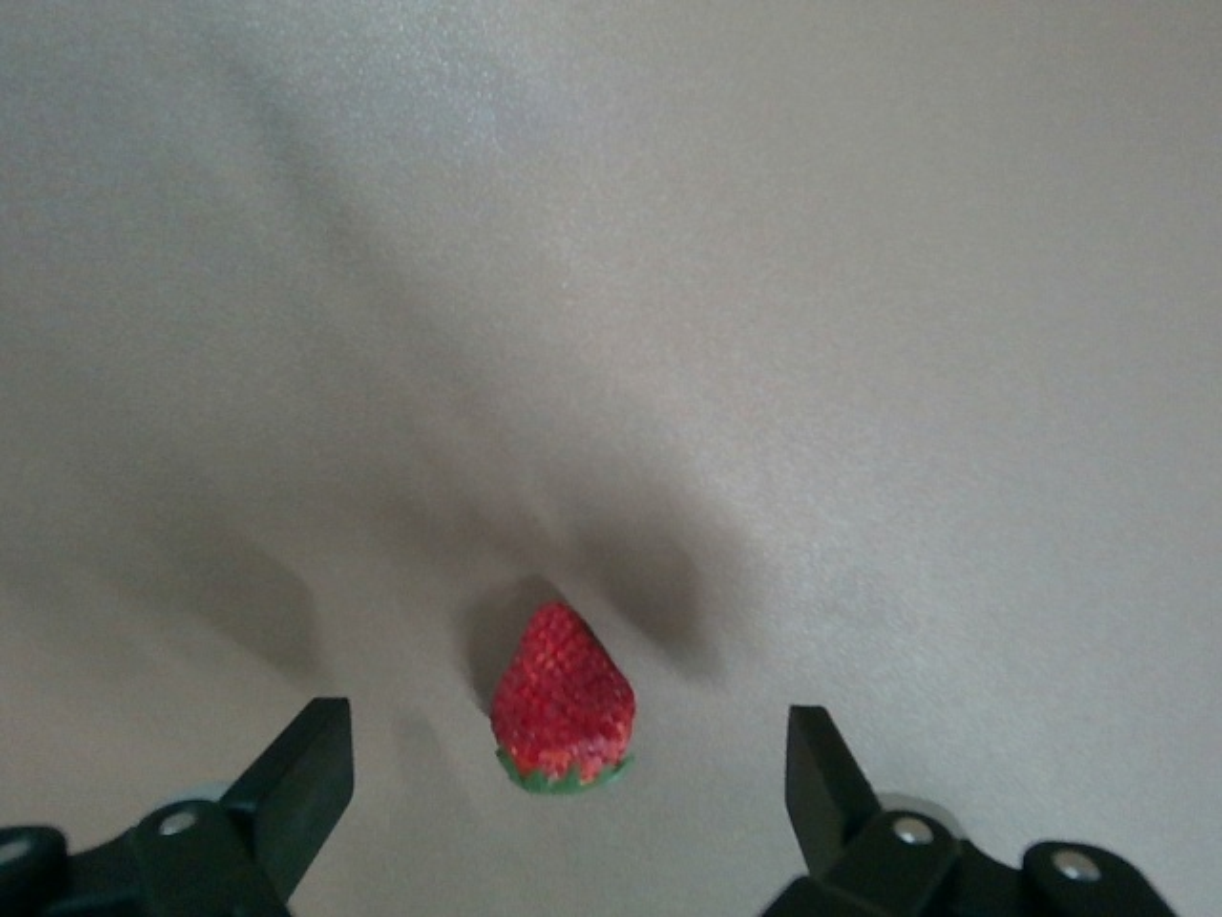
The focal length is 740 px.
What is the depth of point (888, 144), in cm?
15.6
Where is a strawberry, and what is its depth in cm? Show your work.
Location: (560, 702)
Endpoints: (526, 788), (601, 644)
Span in the image = sqrt((601 - 526)^2 + (788 - 644)^2) = 162 px
True span ≈ 3.3 cm
Depth = focal length * true span / span in the image = 740 * 3.3 / 162 = 15.1 cm
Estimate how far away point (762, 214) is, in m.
0.157
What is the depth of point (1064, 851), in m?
0.098
